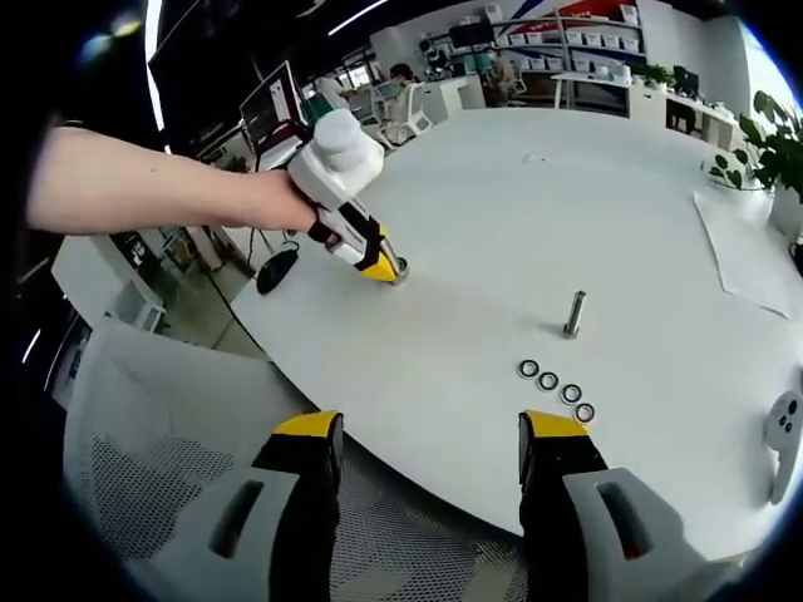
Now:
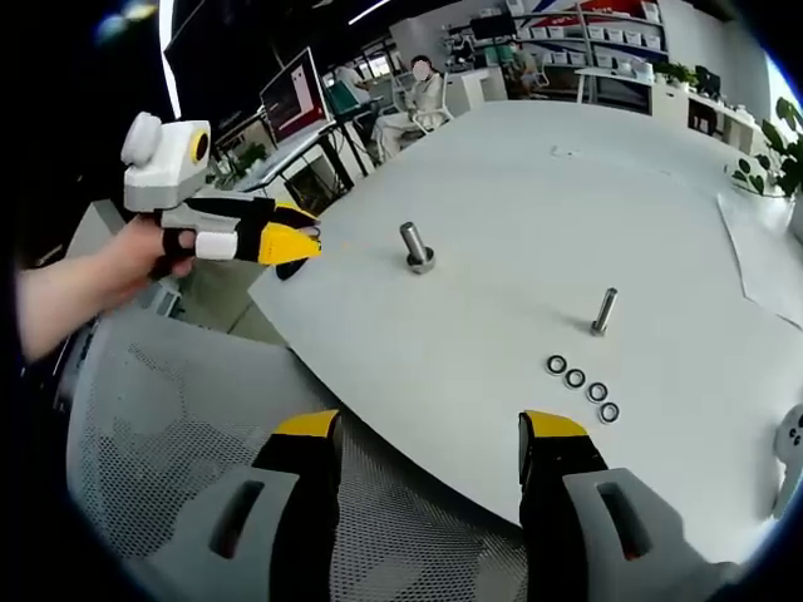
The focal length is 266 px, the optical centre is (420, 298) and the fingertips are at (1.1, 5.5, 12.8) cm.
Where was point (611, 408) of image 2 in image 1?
[586, 409]
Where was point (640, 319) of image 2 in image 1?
[613, 319]
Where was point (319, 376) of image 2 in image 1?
[301, 390]
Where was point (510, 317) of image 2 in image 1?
[482, 325]
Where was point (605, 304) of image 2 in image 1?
[574, 306]
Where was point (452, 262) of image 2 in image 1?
[425, 272]
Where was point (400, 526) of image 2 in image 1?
[388, 531]
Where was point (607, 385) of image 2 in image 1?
[581, 386]
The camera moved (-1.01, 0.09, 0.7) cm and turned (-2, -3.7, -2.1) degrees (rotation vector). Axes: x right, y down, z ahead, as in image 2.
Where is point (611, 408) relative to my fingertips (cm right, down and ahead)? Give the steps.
Same point in image 1: (586, 409)
Lens distortion: too large to triangulate
Depth ≈ 16.7 cm
Right of the camera ≈ 16.1 cm
Down from the camera ≈ 9.3 cm
From the fingertips = (right, down, depth) − fingertips = (16.1, 9.3, 16.7) − (1.1, 5.5, 12.8) = (15.0, 3.8, 3.9) cm
Would closing now pinch that exact spot? no
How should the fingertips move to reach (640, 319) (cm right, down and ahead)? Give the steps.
Same point in image 1: (613, 319)
Lens distortion: too large to triangulate
Depth ≈ 20.0 cm
Right of the camera ≈ 22.3 cm
Down from the camera ≈ 2.1 cm
From the fingertips = (right, down, depth) − fingertips = (22.3, 2.1, 20.0) − (1.1, 5.5, 12.8) = (21.2, -3.4, 7.2) cm
Would closing now pinch that exact spot? no
